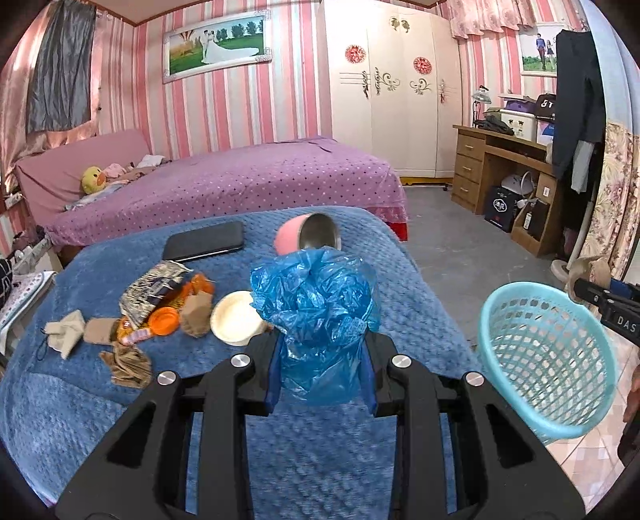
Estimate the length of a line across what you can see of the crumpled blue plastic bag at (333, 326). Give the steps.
True span ≈ 4.7 cm
Endpoints: (274, 326), (379, 326)
Apparent span = 379 − 274 = 105 px
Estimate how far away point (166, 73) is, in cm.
189.3
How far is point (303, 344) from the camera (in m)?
0.101
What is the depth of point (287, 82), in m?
2.305
